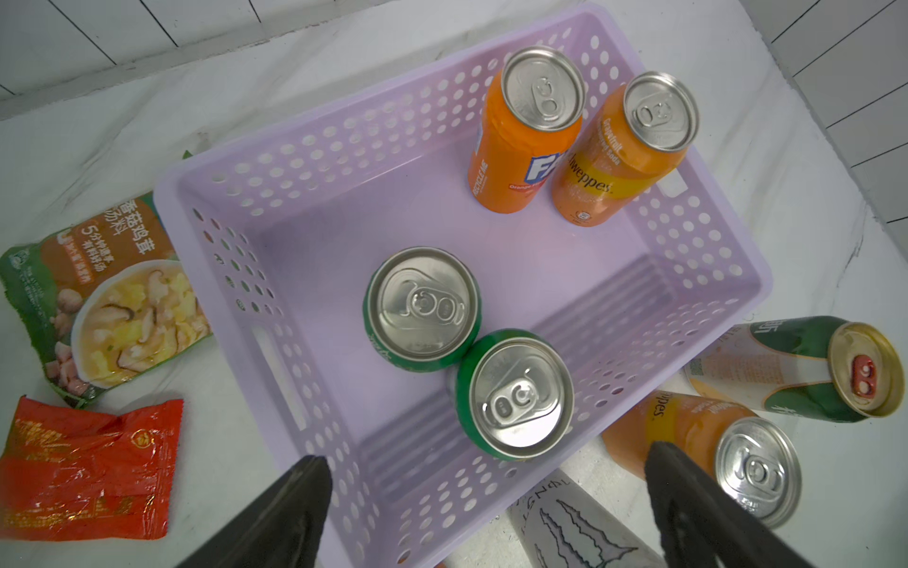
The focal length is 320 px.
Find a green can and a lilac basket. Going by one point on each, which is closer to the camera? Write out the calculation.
Green can: at (421, 302), depth ≈ 16.2 cm
Lilac basket: at (288, 211), depth ≈ 25.0 cm
Compare the depths: 16.2 < 25.0
Closer: green can
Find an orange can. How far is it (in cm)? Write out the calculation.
Pixel: (534, 101)
Edges: (482, 118), (571, 143)
Span in pixels = √((571 - 482)² + (143 - 118)²) = 92 px
True span ≈ 5.9 cm
Distance = focal length × true span / span in pixels = 320 × 5.9 / 92 = 20.5 cm
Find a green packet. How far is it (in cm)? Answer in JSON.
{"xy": [99, 290], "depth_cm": 22.2}
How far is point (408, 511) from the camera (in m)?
0.222
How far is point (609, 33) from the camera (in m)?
0.241
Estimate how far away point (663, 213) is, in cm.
27.6
